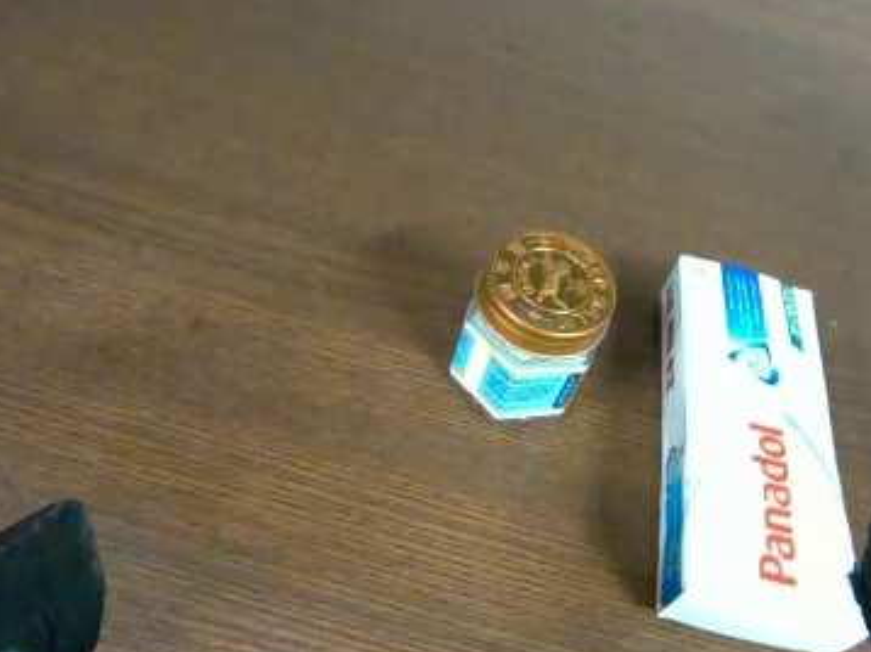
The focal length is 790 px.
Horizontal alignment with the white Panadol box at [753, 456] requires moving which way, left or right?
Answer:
right
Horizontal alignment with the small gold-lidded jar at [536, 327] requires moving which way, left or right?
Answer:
right
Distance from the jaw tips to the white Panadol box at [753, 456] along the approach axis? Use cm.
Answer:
11.1
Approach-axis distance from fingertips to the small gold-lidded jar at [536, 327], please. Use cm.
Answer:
11.6
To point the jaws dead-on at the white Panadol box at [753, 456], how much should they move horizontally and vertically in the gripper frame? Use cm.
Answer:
right: 7.7, down: 8.0
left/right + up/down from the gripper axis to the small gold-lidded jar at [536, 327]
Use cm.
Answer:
right: 1.3, down: 3.9
